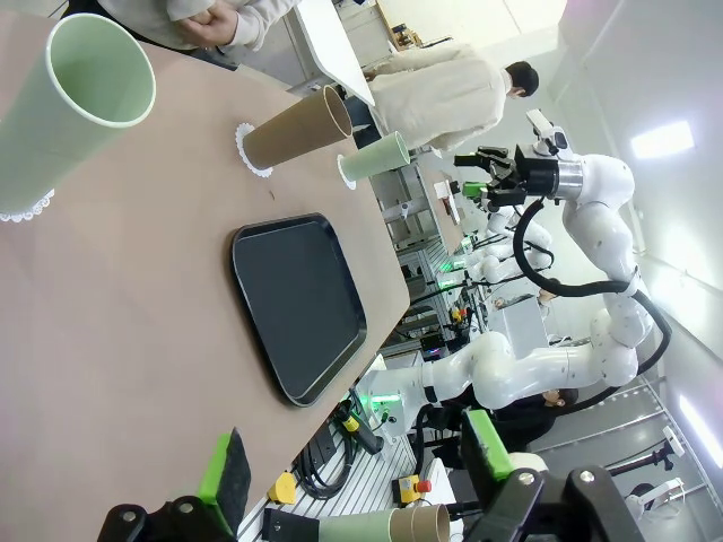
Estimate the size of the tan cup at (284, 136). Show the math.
Actual span ≈ 17.2 cm
Edges: (246, 156), (344, 107)
Apparent span = √((344 - 246)² + (156 - 107)²) = 110 px
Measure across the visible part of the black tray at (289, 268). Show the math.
Actual span ≈ 26.2 cm
Edges: (272, 223), (330, 379)
Apparent span = √((330 - 272)² + (379 - 223)²) = 166 px
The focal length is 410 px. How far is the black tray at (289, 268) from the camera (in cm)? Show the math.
Depth = focal length · actual span / apparent span = 410 · 26.2 / 166 = 64.7 cm
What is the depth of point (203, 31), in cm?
56.5
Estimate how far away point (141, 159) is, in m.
0.40
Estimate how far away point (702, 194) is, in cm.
218.6
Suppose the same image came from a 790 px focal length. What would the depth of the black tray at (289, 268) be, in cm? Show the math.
Depth = focal length · actual span / apparent span = 790 · 26.2 / 166 = 124.7 cm
